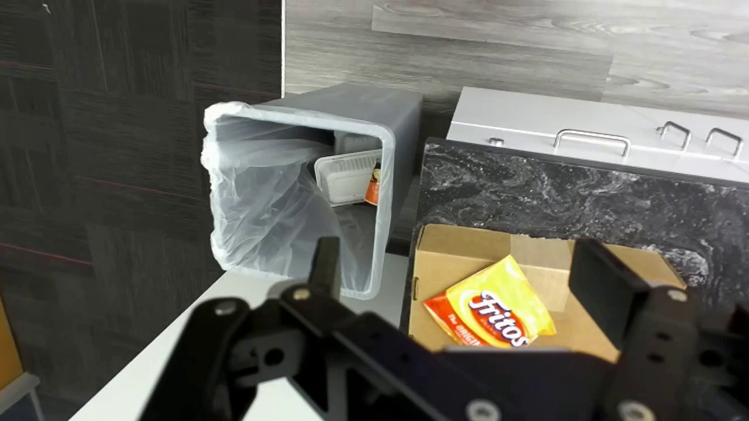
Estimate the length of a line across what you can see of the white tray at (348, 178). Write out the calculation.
True size: about 14.3 cm
Edge pixels: (346, 154), (354, 203)
Apparent size = sqrt((354 - 346)^2 + (203 - 154)^2) = 50 px
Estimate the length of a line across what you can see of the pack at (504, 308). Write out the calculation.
True size: about 12.4 cm
Edge pixels: (453, 337), (535, 292)
Apparent size = sqrt((535 - 453)^2 + (337 - 292)^2) = 94 px
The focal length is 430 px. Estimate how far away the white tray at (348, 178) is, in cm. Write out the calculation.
Distance from the camera = focal length * true size / apparent size = 430 * 14.3 / 50 = 123.0 cm
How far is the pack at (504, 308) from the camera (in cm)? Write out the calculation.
Distance from the camera = focal length * true size / apparent size = 430 * 12.4 / 94 = 56.7 cm
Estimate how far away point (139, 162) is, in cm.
186.3
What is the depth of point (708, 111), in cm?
137.5
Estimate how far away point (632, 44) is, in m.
1.339
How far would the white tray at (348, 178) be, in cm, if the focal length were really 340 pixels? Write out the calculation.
Distance from the camera = focal length * true size / apparent size = 340 * 14.3 / 50 = 97.2 cm
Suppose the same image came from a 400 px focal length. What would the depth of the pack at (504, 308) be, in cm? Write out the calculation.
Distance from the camera = focal length * true size / apparent size = 400 * 12.4 / 94 = 52.8 cm
